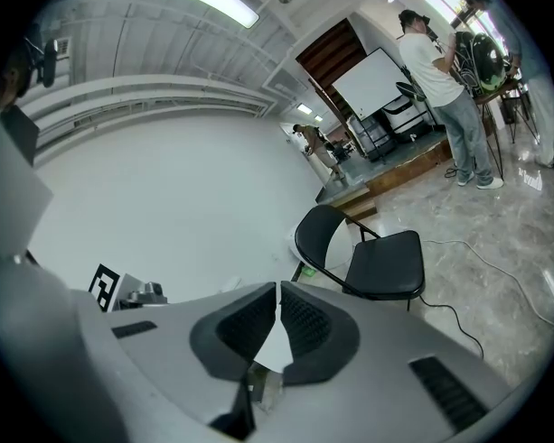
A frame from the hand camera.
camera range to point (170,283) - 0.8 m
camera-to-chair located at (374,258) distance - 0.6 m
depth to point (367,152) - 2.4 m
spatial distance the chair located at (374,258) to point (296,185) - 1.9 m
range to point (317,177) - 3.2 m
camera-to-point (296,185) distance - 2.4 m
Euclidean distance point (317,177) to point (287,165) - 1.1 m
